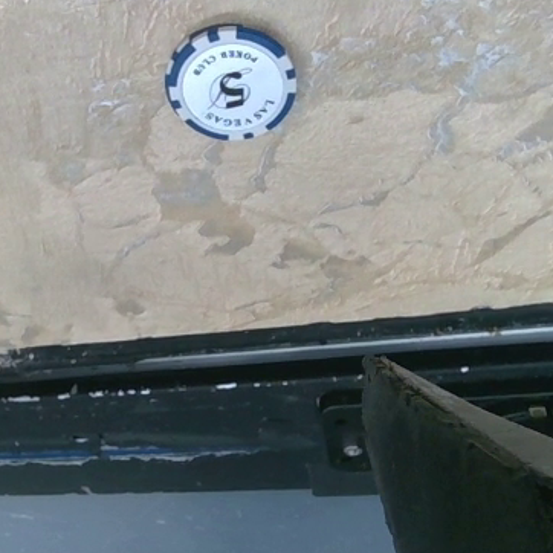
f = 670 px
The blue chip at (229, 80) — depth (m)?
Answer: Depth: 0.207 m.
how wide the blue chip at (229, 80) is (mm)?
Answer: 41 mm wide.
